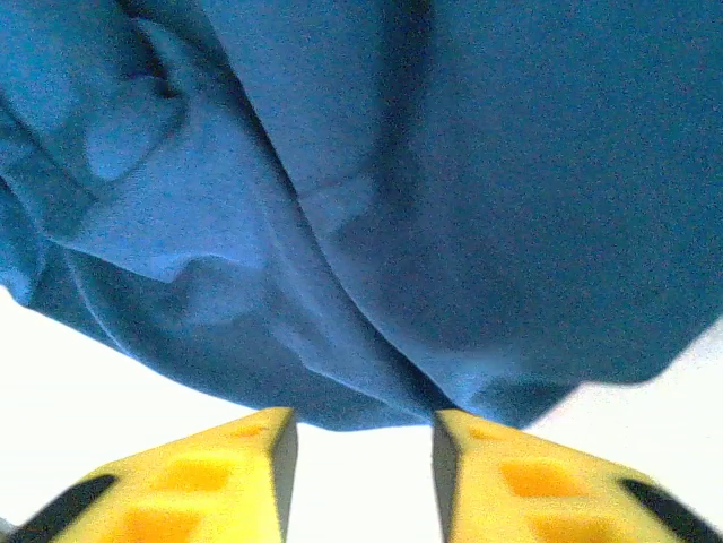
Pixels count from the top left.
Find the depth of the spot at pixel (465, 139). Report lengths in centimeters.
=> Roughly 13.7 cm
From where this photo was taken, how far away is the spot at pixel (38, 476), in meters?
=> Roughly 0.262 m
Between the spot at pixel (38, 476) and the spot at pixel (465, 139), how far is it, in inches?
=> Roughly 11.9 in
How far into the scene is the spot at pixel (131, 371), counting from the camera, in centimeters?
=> Roughly 22.8 cm
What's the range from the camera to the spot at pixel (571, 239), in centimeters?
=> Roughly 13.3 cm
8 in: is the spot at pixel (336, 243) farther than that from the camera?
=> Nope
